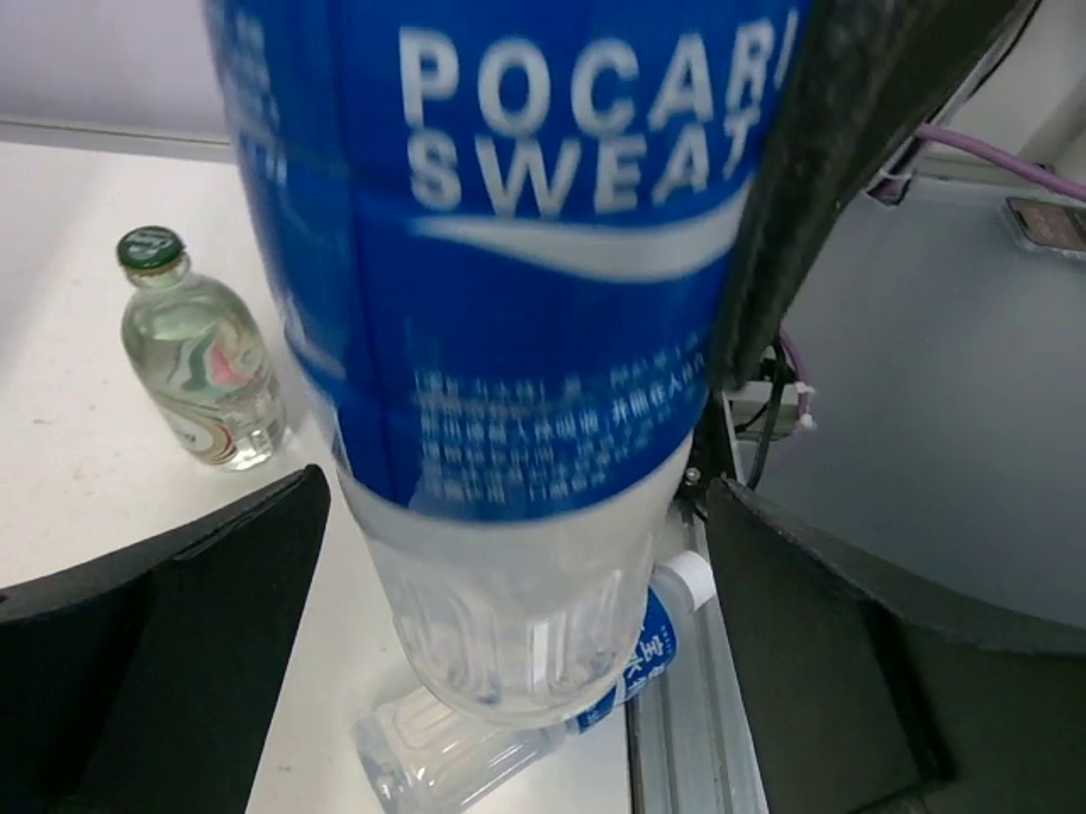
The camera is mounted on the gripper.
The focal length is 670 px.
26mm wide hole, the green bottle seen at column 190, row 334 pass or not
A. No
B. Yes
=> A. No
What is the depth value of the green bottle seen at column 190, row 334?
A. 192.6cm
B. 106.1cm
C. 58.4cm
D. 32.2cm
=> D. 32.2cm
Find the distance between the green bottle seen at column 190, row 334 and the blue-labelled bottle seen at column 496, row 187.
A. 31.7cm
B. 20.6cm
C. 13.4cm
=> A. 31.7cm
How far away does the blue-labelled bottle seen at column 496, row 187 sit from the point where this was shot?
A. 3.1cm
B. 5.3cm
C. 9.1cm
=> B. 5.3cm
